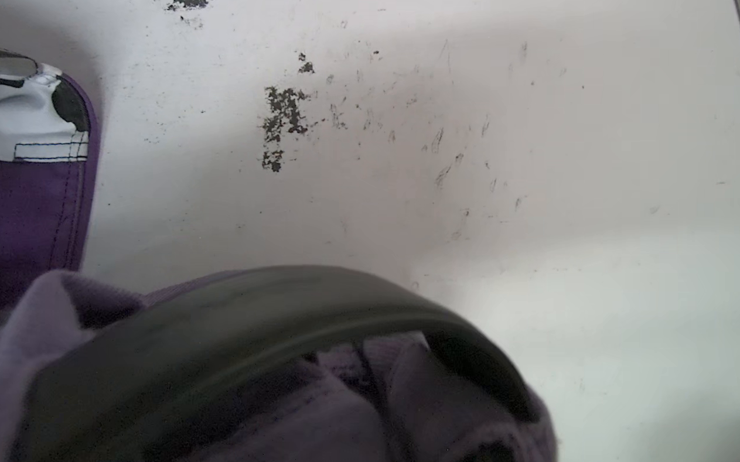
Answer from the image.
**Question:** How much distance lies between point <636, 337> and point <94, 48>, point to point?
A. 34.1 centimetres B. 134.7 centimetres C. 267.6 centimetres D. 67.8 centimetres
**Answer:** A

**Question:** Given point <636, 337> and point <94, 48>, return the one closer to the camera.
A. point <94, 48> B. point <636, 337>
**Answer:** B

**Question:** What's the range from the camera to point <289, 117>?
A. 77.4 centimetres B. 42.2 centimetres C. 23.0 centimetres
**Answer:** C

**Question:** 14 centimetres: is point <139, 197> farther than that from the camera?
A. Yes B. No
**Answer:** A

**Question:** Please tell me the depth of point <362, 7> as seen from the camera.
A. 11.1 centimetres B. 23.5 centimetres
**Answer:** B

